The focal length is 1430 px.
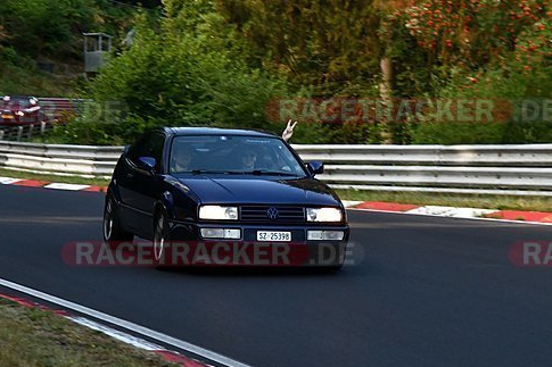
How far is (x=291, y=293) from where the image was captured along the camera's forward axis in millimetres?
12252

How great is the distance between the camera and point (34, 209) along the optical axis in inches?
814

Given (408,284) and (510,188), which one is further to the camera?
(510,188)

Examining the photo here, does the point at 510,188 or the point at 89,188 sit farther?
the point at 89,188

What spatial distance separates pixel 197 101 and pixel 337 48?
12.6ft

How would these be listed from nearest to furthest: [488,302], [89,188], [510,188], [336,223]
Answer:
1. [488,302]
2. [336,223]
3. [510,188]
4. [89,188]

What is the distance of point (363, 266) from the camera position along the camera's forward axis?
46.7 ft

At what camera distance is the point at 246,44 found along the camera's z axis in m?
37.7

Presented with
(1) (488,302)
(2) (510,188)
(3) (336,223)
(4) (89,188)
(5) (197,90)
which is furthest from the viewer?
(5) (197,90)

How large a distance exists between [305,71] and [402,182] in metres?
12.6

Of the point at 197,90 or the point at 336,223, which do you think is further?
the point at 197,90

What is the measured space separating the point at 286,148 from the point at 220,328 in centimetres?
524

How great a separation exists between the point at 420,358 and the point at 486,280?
4248mm

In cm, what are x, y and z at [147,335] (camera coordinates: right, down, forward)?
(-89, 106, 988)

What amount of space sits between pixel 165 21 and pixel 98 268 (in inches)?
1264

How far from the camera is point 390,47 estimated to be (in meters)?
34.7

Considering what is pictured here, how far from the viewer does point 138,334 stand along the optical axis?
32.5 ft

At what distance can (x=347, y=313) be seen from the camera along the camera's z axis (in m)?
11.1

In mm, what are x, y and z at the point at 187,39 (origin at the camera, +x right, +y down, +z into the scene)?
(-2312, -3770, 37051)

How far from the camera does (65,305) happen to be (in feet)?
37.0

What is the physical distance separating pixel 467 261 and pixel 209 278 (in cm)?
284

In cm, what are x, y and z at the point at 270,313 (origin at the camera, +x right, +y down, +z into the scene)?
(-4, 100, 1106)

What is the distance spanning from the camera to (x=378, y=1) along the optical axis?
33.2 m
